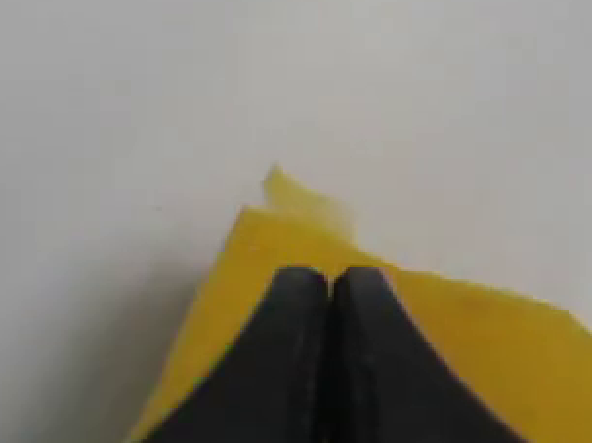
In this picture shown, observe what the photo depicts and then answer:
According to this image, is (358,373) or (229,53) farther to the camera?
(229,53)

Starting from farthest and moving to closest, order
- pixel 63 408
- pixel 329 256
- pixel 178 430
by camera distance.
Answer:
pixel 63 408
pixel 329 256
pixel 178 430

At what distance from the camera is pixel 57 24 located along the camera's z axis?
31.4 centimetres

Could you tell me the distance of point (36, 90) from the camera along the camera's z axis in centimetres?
30.7

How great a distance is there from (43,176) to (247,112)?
0.066m

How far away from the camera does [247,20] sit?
0.320 m

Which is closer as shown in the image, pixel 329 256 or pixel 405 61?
pixel 329 256

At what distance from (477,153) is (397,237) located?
0.131 feet

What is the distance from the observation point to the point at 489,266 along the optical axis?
0.301 meters

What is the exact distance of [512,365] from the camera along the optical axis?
0.220 meters

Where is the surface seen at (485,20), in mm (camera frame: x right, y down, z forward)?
(66, -69, 327)

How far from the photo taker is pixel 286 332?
3.88 inches

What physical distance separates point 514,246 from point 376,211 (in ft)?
0.147

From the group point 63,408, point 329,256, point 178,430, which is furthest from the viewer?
point 63,408

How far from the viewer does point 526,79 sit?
32.1cm

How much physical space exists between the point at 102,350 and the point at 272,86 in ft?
0.322

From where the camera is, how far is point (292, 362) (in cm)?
9.3

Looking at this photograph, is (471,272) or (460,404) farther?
(471,272)

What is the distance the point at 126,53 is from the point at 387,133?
0.294 feet

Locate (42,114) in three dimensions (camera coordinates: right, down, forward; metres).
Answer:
(-0.080, -0.034, 0.305)

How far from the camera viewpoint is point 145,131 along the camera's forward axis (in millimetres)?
306

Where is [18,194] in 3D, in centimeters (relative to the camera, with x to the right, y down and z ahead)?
(-8.4, -0.9, 29.6)
